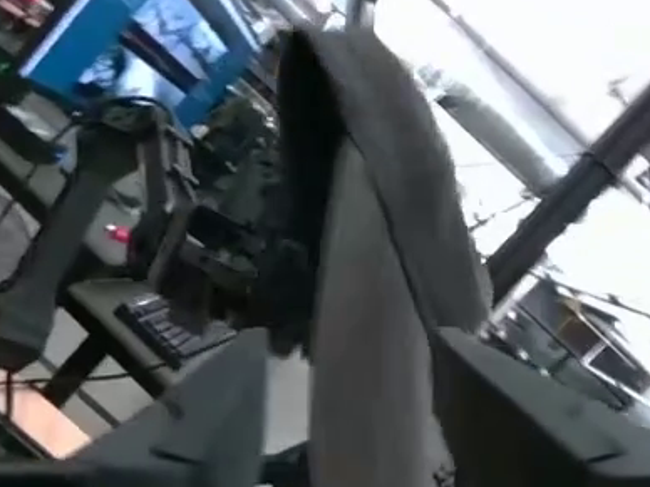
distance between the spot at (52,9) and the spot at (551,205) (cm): 86
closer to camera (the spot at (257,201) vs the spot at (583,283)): spot at (257,201)
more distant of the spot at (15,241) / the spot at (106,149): spot at (15,241)
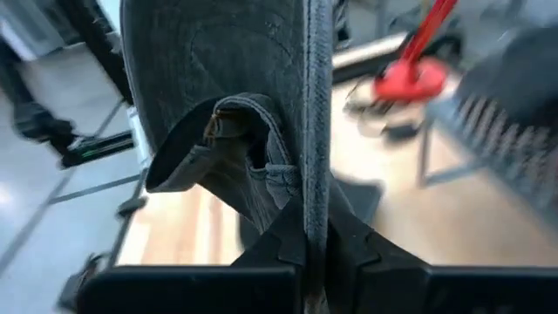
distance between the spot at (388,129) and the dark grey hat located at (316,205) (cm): 48
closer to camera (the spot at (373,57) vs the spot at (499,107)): spot at (499,107)
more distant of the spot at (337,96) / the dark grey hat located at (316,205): spot at (337,96)
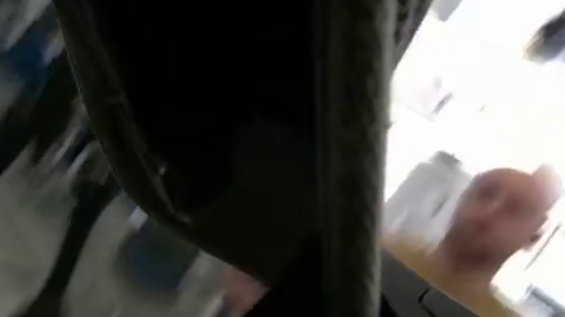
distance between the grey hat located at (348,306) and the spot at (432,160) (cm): 284
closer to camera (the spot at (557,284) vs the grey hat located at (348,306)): grey hat located at (348,306)
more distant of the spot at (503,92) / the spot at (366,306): spot at (503,92)
